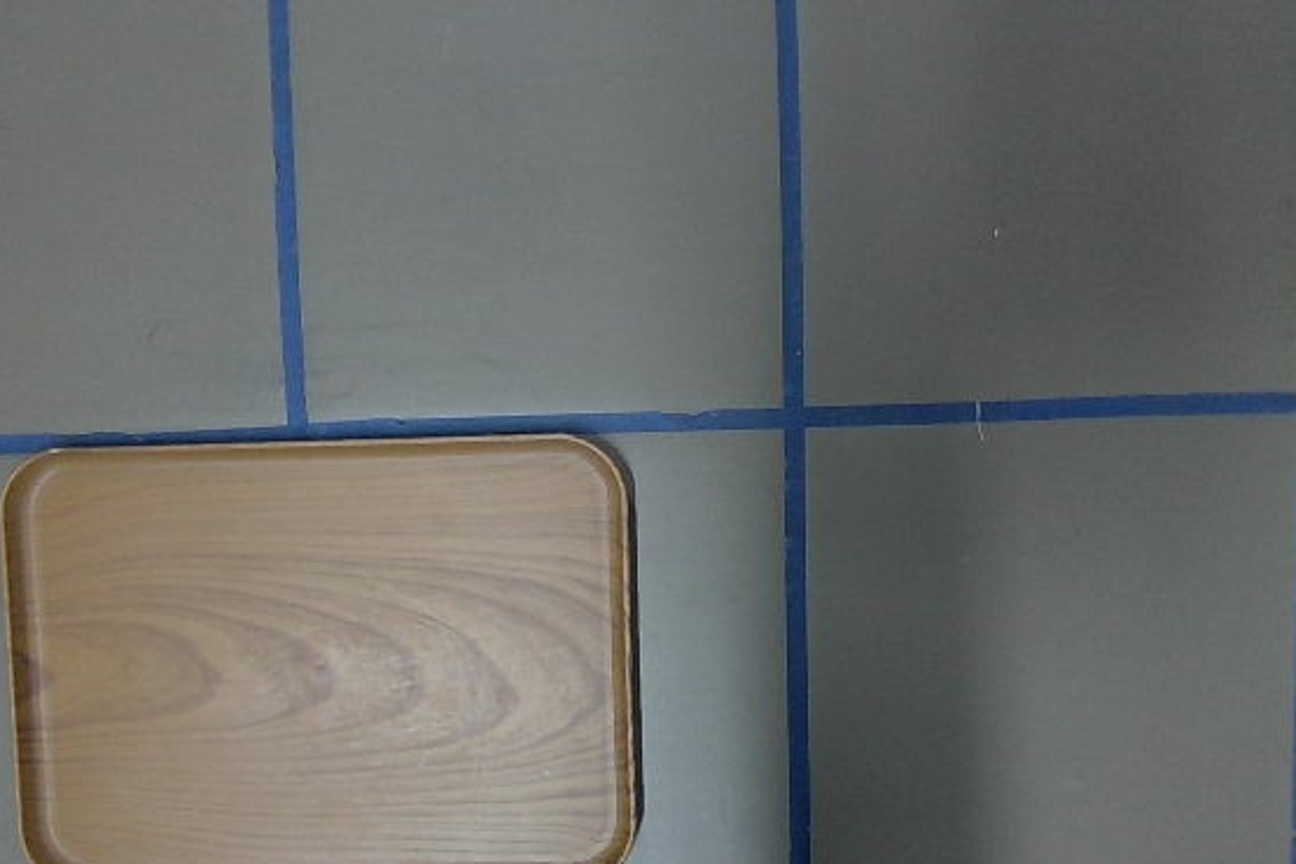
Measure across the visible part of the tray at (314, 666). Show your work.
Actual size ≈ 31.5 cm
Opposite edges: (13, 675), (637, 661)
Size in the image = √((637 - 13)² + (675 - 661)²) = 624 px
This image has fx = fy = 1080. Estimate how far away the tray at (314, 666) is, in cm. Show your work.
Distance = focal length · actual size / size in the image = 1080 · 31.5 / 624 = 54.5 cm
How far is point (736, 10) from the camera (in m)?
0.51
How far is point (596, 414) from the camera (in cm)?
52.5
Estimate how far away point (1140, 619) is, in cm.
51.8
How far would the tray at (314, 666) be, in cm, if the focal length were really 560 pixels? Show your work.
Distance = focal length · actual size / size in the image = 560 · 31.5 / 624 = 28.3 cm
